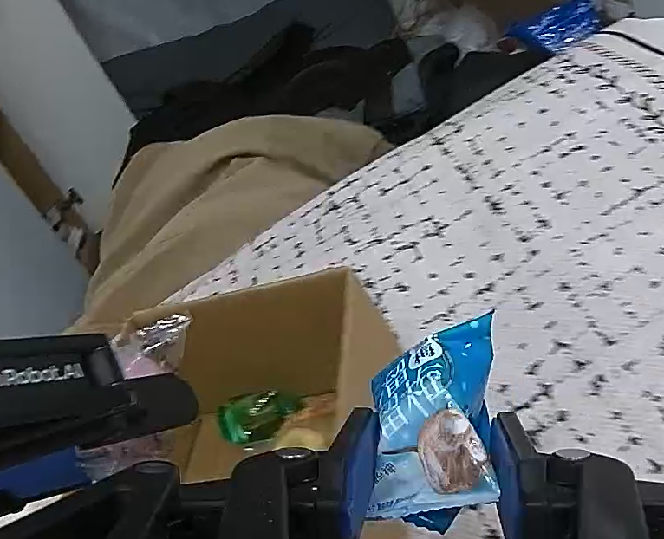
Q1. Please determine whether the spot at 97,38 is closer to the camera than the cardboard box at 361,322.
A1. no

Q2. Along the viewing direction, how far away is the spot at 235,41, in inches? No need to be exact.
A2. approx. 72 in

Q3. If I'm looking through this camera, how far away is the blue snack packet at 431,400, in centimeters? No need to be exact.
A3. approx. 13 cm

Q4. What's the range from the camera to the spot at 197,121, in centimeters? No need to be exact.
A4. approx. 157 cm

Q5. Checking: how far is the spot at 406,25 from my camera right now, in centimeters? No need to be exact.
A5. approx. 190 cm

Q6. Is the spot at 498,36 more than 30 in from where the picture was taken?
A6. yes

